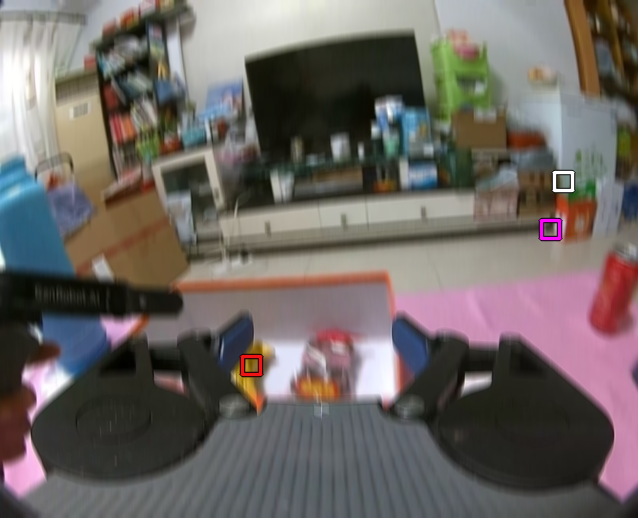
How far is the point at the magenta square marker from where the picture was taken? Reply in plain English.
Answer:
Looking through the camera, the point at the magenta square marker is about 143 cm away.
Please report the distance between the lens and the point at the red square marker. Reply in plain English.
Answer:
The camera's distance to the point at the red square marker comes out to 33 cm.
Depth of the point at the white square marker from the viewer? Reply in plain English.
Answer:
The point at the white square marker lies at roughly 126 cm from the camera.
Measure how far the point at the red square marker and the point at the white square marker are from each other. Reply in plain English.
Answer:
Between the point at the red square marker and the point at the white square marker, the distance is 179 cm.
